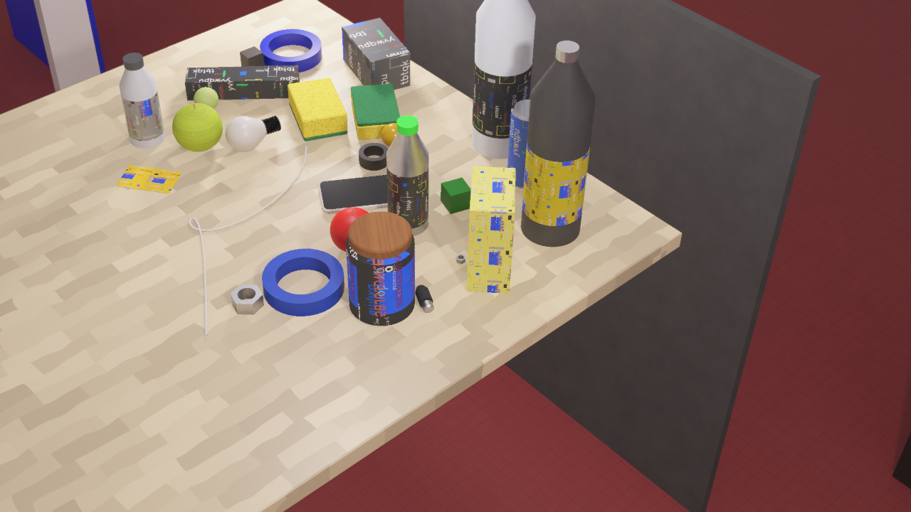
* **the box at (376, 54) z-depth:** 6.6 feet
* **the bulb at (250, 131) distance from lens:** 6.1 feet
* **deeper of the surface at (845, 463) and the surface at (141, 176):** The surface at (845, 463)
* **the surface at (702, 500)/the surface at (264, 73) closer to camera:** The surface at (264, 73)
* **Euclidean the box at (376, 54)–the bulb at (250, 131):** 0.9 feet
* **the surface at (243, 83) depth (from camera):** 6.5 feet
* **camera range to the surface at (400, 28):** 13.0 feet
